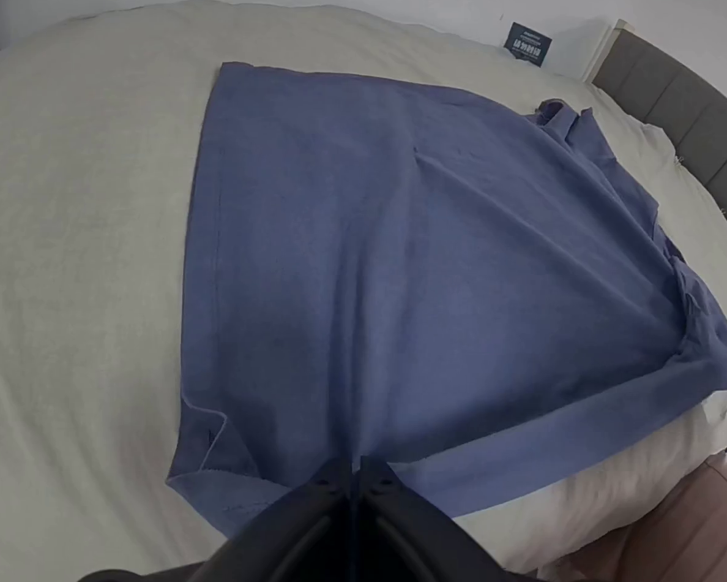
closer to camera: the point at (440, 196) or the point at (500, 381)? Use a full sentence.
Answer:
From the camera's viewpoint, the closer of the point at (440, 196) and the point at (500, 381) is the point at (500, 381).
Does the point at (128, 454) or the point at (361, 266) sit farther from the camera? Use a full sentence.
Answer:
Ranking the point at (128, 454) and the point at (361, 266) by depth, the farther comes out as the point at (361, 266).
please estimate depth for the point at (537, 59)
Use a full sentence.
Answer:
Relative to the camera, the point at (537, 59) sits at a depth of 100.1 cm.
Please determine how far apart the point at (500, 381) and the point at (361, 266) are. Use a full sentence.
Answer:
The point at (500, 381) and the point at (361, 266) sit about 11.2 cm from each other.
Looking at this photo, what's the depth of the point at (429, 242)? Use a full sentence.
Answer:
The range from the camera to the point at (429, 242) is 24.3 cm.
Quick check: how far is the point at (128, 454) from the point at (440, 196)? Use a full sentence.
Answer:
Taking depth into account, the point at (128, 454) and the point at (440, 196) are 28.3 cm apart.
